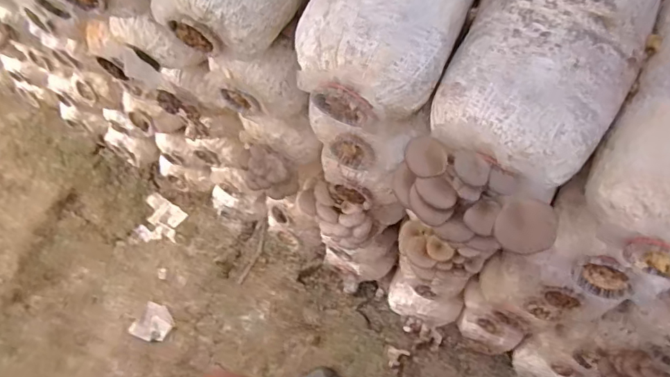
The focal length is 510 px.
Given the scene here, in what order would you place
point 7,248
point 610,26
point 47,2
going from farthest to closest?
point 7,248, point 47,2, point 610,26

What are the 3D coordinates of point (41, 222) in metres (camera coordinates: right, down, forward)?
(-0.800, 0.093, 1.375)

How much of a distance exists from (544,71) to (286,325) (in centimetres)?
99.4

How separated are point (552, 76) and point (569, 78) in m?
0.014

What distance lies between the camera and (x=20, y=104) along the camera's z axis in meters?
1.487

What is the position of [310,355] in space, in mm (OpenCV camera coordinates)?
(-60, 409, 1236)

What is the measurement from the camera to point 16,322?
1.288 meters

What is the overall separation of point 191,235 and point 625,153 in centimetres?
113.2

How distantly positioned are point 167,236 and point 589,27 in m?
1.184

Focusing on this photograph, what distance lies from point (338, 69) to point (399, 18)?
69 mm

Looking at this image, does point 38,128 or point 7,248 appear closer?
point 7,248

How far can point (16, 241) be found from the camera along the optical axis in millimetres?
1358

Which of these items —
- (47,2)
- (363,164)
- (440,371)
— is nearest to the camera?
(363,164)

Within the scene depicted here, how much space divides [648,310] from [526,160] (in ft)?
1.224

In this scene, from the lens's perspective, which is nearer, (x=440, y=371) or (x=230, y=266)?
(x=440, y=371)

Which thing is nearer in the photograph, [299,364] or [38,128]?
[299,364]

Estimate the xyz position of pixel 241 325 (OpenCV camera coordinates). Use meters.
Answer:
(-0.237, 0.346, 1.274)

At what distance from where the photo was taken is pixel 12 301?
130.6 centimetres

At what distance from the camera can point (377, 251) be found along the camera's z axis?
1.069 meters

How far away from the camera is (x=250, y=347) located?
124.6 centimetres

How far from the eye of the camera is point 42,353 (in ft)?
4.166

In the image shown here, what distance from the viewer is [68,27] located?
87.9 cm

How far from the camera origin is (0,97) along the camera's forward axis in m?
1.560
